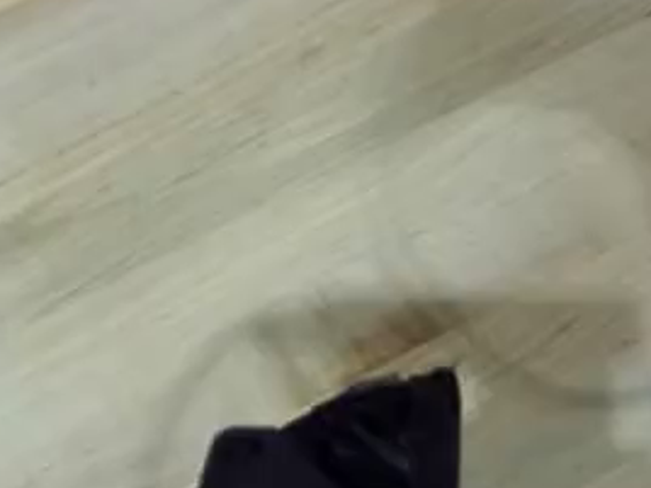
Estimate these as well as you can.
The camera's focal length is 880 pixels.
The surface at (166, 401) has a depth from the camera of 0.410m.
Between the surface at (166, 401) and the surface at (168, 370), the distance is 0.014m.
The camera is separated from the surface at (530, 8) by 0.425m.
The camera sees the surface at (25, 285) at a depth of 0.426m.
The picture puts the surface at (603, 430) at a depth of 0.386m.
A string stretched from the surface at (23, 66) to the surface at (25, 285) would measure 0.102m.
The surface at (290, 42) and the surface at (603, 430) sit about 0.233m from each other.
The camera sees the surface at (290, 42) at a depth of 0.434m.
